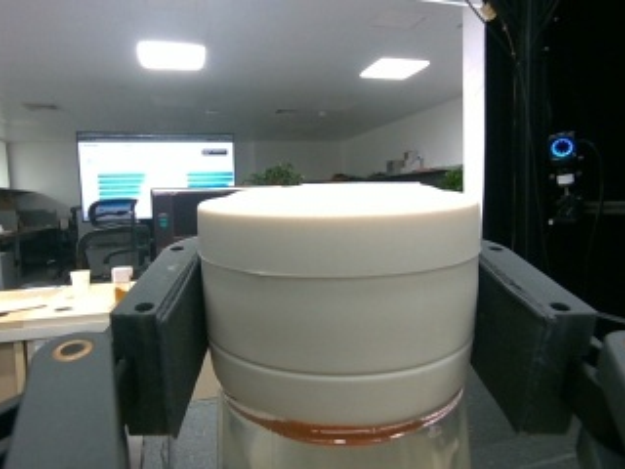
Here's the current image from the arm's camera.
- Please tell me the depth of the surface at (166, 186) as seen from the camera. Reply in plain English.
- The surface at (166, 186) has a depth from the camera of 138.3in.
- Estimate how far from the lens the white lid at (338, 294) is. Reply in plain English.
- By my estimate, the white lid at (338, 294) is 2.6in from the camera.
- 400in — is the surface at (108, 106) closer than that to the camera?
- Yes
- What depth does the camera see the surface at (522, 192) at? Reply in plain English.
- The depth of the surface at (522, 192) is 45.8in.
